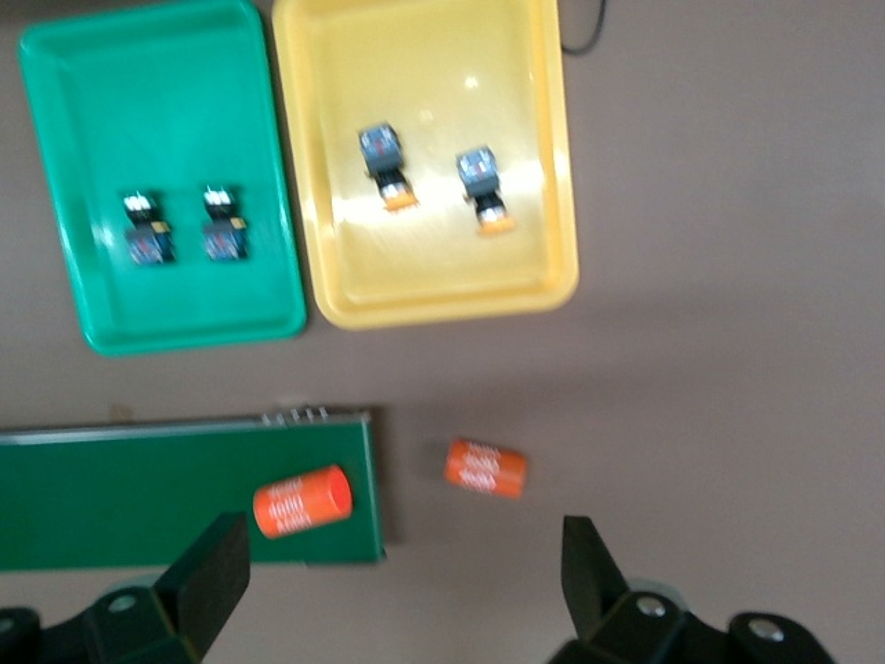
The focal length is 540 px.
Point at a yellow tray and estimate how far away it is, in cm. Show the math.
Location: (462, 75)
Opposite edges: (296, 166), (567, 143)
Size in pixels = √((567 − 296)² + (166 − 143)²) = 272 px
Real size ≈ 26.4 cm
Distance from the camera = focal length × real size ÷ size in pixels = 540 × 26.4 ÷ 272 = 52.4 cm
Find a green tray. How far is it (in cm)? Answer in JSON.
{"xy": [152, 100], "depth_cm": 55.2}
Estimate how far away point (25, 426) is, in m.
0.629
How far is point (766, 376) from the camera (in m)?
0.544
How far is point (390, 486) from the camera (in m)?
0.601
